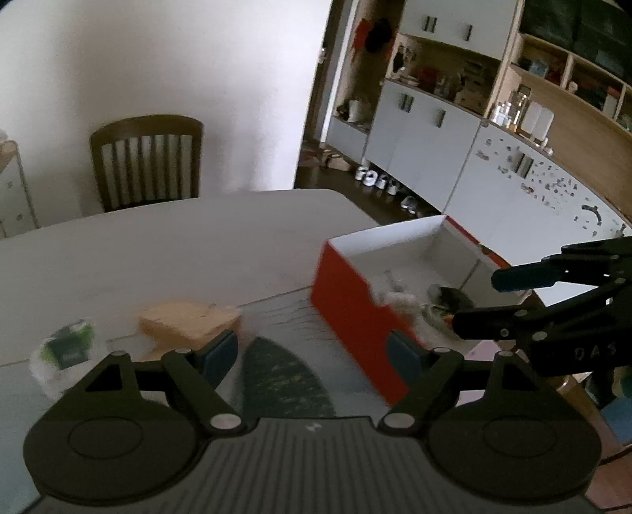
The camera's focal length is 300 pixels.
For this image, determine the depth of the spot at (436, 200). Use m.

2.080

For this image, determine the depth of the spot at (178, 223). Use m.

0.499

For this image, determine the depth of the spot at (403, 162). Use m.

2.267

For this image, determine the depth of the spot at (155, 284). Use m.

0.387

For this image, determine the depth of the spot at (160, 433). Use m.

0.050

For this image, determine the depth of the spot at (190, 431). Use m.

0.053

